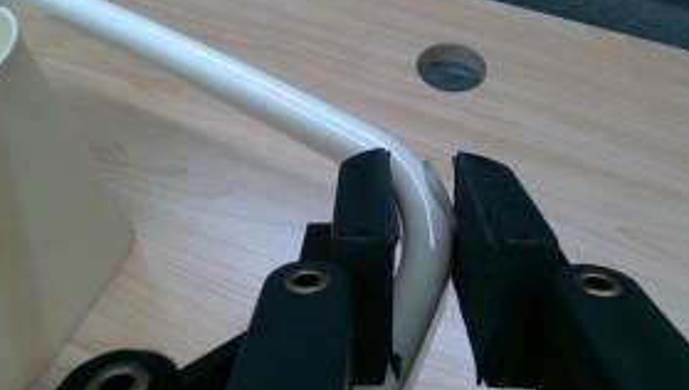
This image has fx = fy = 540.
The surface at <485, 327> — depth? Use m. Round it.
about 0.08 meters
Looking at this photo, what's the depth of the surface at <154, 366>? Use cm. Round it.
about 6 centimeters
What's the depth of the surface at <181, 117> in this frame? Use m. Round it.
about 0.36 meters
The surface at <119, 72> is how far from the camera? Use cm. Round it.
about 38 centimeters
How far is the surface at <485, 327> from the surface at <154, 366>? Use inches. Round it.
about 2 inches
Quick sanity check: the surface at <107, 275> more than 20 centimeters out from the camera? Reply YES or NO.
YES
